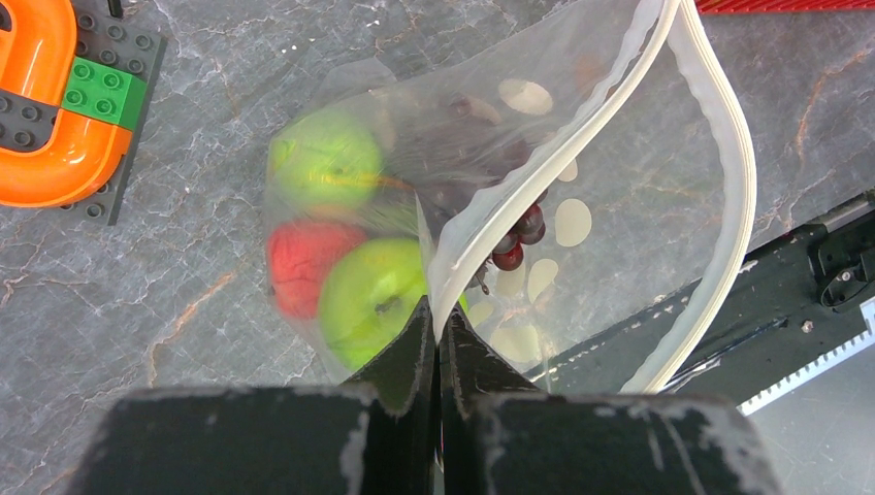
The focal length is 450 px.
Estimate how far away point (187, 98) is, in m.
0.30
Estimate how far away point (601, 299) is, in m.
0.36
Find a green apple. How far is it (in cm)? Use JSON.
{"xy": [323, 155], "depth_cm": 28.1}
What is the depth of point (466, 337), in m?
0.11
